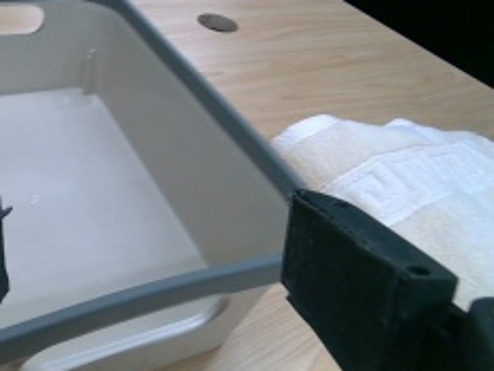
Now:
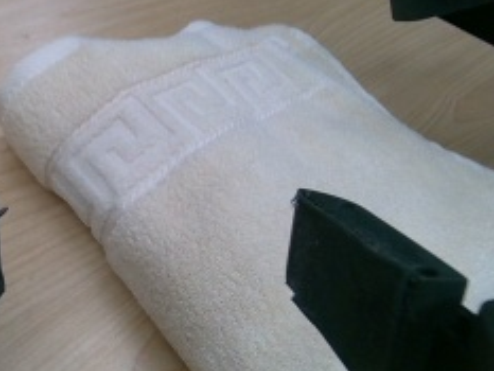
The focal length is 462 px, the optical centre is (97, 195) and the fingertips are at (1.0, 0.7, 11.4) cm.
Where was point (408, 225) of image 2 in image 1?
out of view
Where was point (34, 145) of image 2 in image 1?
[308, 181]
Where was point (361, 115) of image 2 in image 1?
out of view
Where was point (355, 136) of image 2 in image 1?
out of view
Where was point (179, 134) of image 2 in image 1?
[416, 191]
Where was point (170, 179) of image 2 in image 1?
[414, 216]
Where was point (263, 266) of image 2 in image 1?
[491, 279]
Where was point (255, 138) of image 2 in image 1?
[470, 203]
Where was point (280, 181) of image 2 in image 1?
out of view
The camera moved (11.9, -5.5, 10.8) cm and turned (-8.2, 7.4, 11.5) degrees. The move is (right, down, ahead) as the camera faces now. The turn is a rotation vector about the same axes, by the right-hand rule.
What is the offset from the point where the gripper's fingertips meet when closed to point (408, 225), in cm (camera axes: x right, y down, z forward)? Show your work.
Same point in image 1: out of view, so can't triangulate
Depth: about 17.8 cm
Right of the camera = (x - centre x) * depth / focal length = (408 - 97) * 17.8 / 462 = 12.0 cm
Down from the camera = (y - centre y) * depth / focal length = (225 - 195) * 17.8 / 462 = 1.2 cm
From the fingertips = (right, down, depth) - fingertips = (12.0, 1.2, 17.8) - (1.0, 0.7, 11.4) = (11.0, 0.5, 6.4) cm
If I closed now, would that point be between the fingertips? no
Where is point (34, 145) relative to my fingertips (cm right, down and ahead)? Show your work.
Same point in image 1: (308, 181)
Lens distortion: small
Without the rotation = (308, 181) rotated by (8.2, -7.4, -11.5) degrees = (230, 82)
Shift in x = 230 - 34 = 196 px
Pixels from centre = 230 - 97 = 133 px
Depth = (focal length * move right - pixels from centre * move ahead) / shift = (462 * 11.9 - 133 * 10.8) / 196 = (5497.8 - 1436.4) / 196 = 4061.4 / 196 = 20.7 cm
Right of the camera = (x - centre x) * depth / focal length = (34 - 97) * 20.7 / 462 = -2.8 cm
Down from the camera = (y - centre y) * depth / focal length = (145 - 195) * 20.7 / 462 = -2.2 cm
From the fingertips = (right, down, depth) - fingertips = (-2.8, -2.2, 20.7) - (1.0, 0.7, 11.4) = (-3.8, -2.9, 9.3) cm
If I closed now, would that point be between the fingertips? no
